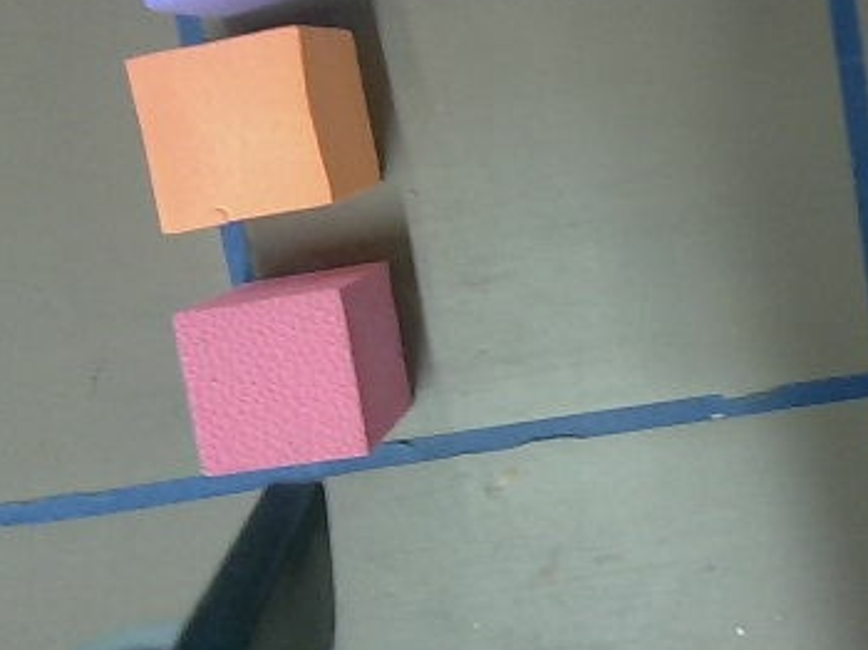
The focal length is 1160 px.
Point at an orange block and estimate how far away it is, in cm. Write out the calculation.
Location: (256, 117)
Edges: (145, 147), (366, 103)
Apparent size = sqrt((366 - 145)^2 + (147 - 103)^2) = 225 px
Real size ≈ 8.0 cm
Depth = focal length * real size / apparent size = 1160 * 8.0 / 225 = 41.2 cm
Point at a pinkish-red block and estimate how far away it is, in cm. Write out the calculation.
Location: (293, 370)
Edges: (186, 391), (400, 351)
Apparent size = sqrt((400 - 186)^2 + (391 - 351)^2) = 218 px
Real size ≈ 7.7 cm
Depth = focal length * real size / apparent size = 1160 * 7.7 / 218 = 41.0 cm
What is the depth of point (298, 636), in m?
0.129
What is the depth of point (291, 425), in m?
0.402
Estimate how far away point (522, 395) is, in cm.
45.7
